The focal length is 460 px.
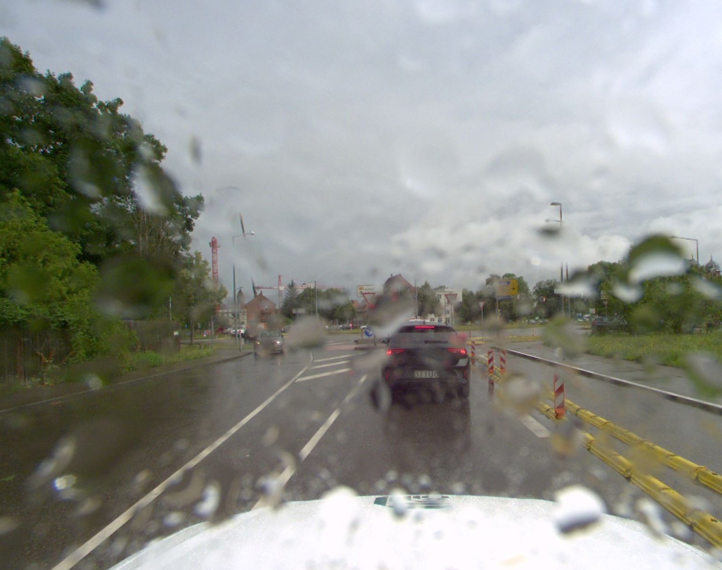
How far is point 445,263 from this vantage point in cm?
2714

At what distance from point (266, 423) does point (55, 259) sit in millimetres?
13908

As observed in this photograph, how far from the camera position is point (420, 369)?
8.45m

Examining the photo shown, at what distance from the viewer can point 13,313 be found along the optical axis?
44.3 feet

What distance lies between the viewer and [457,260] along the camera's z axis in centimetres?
2686

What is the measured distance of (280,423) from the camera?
7.12 m

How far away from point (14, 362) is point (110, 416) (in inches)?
150

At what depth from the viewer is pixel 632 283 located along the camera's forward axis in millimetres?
27537

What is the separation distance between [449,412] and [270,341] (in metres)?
21.9

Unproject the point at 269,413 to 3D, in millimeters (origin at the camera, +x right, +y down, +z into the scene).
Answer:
(-1594, 2271, 8234)

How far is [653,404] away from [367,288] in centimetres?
2472

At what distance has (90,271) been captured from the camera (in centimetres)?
2015

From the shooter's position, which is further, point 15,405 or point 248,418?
point 15,405

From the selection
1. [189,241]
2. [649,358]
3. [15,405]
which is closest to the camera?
[15,405]

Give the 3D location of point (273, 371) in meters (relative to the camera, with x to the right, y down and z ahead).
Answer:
(-5.18, 5.33, 28.53)

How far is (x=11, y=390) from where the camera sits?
1295cm

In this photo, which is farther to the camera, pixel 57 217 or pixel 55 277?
pixel 57 217

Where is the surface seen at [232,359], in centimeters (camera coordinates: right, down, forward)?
(-681, 406, 2554)

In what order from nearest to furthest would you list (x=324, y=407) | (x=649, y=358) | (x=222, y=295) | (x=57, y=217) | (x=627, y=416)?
(x=627, y=416) < (x=324, y=407) < (x=649, y=358) < (x=57, y=217) < (x=222, y=295)

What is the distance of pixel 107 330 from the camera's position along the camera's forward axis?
56.7 ft

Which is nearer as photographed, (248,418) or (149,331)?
(248,418)

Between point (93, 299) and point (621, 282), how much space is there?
1123 inches

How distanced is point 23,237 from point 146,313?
6.52 m
